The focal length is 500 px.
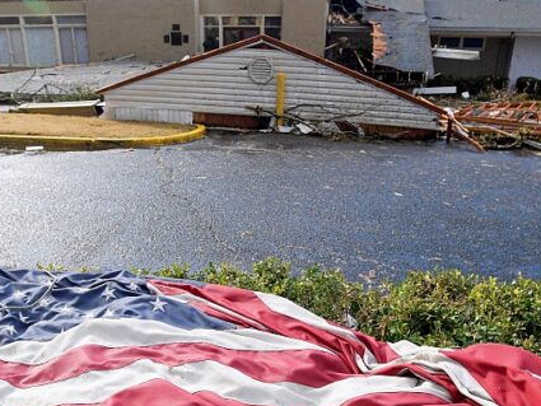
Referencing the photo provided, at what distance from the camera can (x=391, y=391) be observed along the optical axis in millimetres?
2568

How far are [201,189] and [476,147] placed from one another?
7.03 metres

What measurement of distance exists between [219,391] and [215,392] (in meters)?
0.02

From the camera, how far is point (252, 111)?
1276 centimetres

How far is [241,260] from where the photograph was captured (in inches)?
209

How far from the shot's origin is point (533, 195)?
8.05m

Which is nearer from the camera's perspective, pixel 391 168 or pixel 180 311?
pixel 180 311

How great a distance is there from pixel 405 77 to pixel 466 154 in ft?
39.6

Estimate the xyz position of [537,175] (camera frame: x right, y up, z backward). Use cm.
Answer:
(507, 52, -948)

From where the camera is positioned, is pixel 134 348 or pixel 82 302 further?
pixel 82 302

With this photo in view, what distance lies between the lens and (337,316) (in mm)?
3769

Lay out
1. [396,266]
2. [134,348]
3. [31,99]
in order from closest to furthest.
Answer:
[134,348] → [396,266] → [31,99]

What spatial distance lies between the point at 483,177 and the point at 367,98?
157 inches

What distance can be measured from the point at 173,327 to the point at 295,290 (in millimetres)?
1117

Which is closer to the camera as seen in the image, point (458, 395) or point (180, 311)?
point (458, 395)

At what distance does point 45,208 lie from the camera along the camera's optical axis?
6.85 m

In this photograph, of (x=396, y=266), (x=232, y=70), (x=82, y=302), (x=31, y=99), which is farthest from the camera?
(x=31, y=99)

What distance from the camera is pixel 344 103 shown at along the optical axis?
12314 mm

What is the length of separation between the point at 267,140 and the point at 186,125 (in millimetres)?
2309

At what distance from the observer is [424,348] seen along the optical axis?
9.53ft

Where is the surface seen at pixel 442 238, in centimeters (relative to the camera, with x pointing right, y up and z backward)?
(209, -44, -605)

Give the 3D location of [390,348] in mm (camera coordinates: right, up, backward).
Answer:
(771, -934, -3147)

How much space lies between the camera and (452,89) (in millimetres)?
21197
